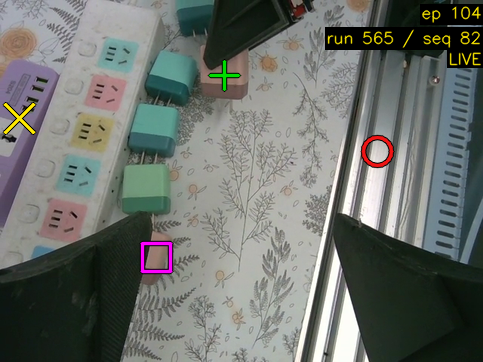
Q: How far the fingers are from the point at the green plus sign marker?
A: 159 mm.
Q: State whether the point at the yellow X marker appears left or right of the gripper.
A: Left.
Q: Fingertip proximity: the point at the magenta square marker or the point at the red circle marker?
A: The point at the magenta square marker.
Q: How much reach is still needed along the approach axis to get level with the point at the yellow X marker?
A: 137 mm.
